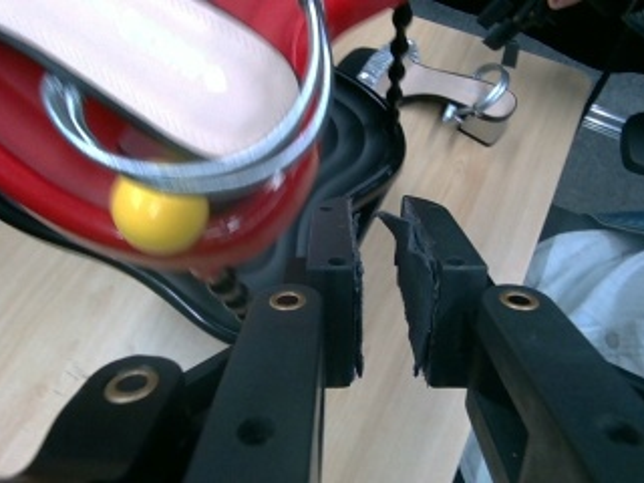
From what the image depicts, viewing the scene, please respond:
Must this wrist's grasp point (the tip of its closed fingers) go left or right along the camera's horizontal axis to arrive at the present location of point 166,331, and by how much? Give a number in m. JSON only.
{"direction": "left", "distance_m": 0.184}

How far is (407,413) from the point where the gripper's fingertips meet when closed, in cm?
36.9

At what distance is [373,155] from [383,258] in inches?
4.94

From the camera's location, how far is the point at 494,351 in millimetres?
70

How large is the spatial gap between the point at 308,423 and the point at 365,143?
40.6 centimetres

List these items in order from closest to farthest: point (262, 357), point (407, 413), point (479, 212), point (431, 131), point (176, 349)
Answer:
1. point (262, 357)
2. point (407, 413)
3. point (176, 349)
4. point (479, 212)
5. point (431, 131)

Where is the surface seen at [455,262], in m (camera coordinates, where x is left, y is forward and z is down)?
(-0.026, 0.084, 0.004)

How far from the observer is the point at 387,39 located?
634mm

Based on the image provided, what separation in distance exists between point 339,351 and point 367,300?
1.305 ft

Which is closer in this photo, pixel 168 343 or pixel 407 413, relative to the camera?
pixel 407 413

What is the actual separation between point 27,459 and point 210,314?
25.4 cm

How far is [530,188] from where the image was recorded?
524 millimetres

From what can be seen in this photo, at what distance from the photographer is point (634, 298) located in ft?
1.44

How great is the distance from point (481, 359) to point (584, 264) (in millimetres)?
544

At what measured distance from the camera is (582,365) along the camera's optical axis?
2.32 inches

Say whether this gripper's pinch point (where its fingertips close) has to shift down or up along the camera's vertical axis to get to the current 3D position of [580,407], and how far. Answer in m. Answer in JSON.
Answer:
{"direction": "down", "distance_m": 0.018}

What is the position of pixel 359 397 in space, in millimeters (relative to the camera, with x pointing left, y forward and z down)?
(-38, 441, 158)

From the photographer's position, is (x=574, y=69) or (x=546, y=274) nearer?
(x=546, y=274)

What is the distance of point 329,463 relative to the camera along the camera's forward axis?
1.373 feet

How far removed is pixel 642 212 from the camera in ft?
1.70

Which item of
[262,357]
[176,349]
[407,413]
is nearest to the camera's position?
[262,357]

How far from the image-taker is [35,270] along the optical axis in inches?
20.52

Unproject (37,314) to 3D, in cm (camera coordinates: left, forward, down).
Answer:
(31.6, 49.9, 8.2)

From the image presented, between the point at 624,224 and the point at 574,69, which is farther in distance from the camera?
the point at 574,69

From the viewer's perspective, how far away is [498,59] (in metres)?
0.61

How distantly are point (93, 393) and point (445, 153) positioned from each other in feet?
1.78

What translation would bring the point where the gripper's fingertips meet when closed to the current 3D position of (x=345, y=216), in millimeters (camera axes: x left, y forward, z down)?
(10, 1, -8)
